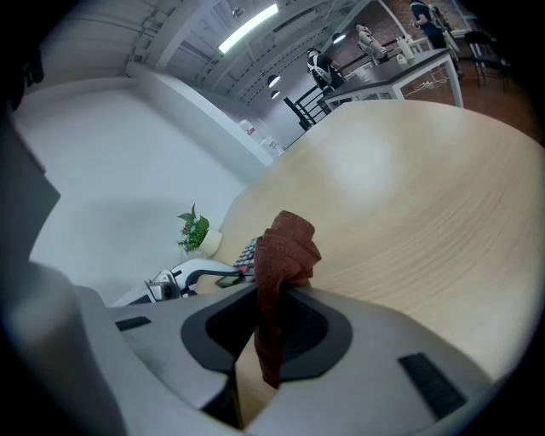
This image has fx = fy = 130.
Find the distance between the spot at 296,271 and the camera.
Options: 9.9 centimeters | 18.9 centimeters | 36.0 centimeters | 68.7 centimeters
9.9 centimeters
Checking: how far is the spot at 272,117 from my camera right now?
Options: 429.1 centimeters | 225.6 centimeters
429.1 centimeters
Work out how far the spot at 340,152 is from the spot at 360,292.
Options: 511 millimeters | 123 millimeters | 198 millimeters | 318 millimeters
318 millimeters
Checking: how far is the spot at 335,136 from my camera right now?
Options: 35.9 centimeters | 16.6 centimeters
35.9 centimeters
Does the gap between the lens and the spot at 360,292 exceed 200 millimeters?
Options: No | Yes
No
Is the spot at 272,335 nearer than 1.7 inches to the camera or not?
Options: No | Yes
No
